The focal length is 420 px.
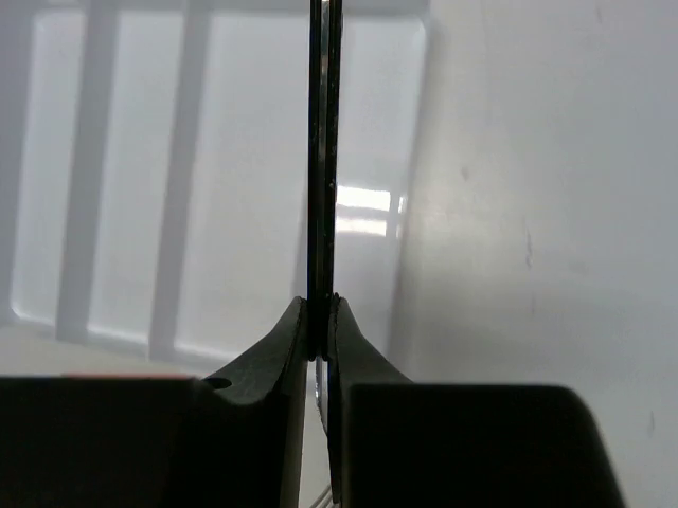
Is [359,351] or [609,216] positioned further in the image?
[609,216]

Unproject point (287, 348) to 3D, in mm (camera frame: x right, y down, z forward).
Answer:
(-12, 20, 94)

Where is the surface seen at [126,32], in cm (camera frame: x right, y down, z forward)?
(-16.5, -17.7, 31.9)

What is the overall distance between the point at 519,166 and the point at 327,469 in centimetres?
25.2

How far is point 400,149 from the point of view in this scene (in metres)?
0.281

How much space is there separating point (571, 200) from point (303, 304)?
0.217m

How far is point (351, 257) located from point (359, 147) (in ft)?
0.250

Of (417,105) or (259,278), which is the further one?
(259,278)

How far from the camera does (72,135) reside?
33.1 centimetres

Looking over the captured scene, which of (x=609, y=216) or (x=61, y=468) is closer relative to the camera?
(x=61, y=468)

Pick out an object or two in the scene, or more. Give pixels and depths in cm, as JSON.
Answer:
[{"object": "dark slim utensil", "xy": [323, 159], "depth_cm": 11.4}]

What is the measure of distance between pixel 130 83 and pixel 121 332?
0.196m

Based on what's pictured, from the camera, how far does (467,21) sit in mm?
273

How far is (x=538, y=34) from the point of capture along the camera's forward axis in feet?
0.873

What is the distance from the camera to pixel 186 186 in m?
0.310

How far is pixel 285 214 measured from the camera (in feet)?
0.971

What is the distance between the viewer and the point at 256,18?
297 mm

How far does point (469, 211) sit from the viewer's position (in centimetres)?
27.9
